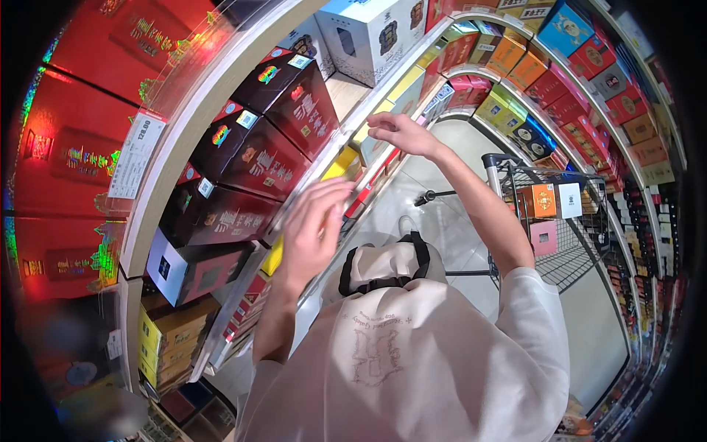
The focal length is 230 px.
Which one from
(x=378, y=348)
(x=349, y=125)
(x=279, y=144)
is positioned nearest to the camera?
(x=378, y=348)

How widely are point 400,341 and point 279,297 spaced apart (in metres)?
0.19

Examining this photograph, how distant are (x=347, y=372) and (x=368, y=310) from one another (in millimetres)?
126

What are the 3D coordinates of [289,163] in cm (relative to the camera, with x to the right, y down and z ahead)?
(-14.9, -14.2, 52.6)

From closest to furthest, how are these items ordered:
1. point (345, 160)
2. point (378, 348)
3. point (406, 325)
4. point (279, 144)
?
point (378, 348) < point (406, 325) < point (279, 144) < point (345, 160)

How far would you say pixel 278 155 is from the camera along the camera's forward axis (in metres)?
0.50

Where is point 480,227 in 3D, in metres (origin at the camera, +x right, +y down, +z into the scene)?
(0.220, 0.011, 0.341)

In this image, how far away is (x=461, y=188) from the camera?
33.9cm

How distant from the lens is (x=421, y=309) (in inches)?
12.94

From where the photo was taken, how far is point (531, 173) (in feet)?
3.66

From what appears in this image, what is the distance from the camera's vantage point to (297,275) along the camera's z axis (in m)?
0.31

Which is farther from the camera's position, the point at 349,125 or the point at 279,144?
the point at 349,125

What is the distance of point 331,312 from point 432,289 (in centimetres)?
17.9

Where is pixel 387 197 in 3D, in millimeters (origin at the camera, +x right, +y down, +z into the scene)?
(230, -149, 1404)

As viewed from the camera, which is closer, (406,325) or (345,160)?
(406,325)

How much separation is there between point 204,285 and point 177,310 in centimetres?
18.7

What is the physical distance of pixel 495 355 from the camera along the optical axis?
0.596ft

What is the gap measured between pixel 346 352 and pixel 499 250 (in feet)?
0.91

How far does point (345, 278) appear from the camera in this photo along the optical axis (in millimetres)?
510

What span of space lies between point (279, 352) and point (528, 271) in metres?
0.45

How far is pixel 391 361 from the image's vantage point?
0.24m

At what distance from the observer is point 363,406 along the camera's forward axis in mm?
179
